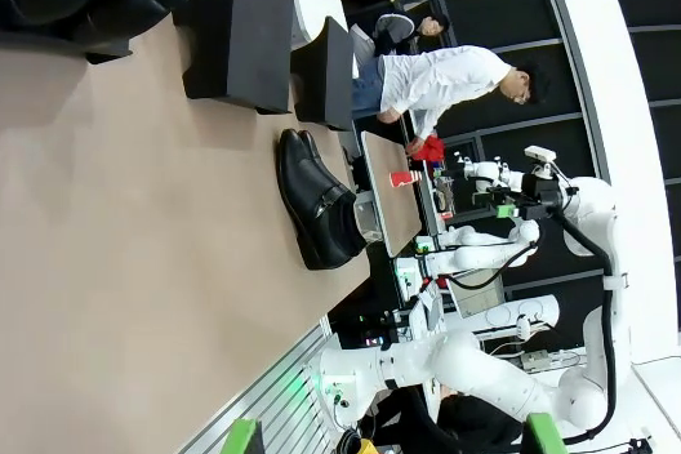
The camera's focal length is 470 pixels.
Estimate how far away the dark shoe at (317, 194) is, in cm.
88.0
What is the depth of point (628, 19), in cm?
334.3
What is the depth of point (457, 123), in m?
4.323
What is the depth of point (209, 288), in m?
0.547
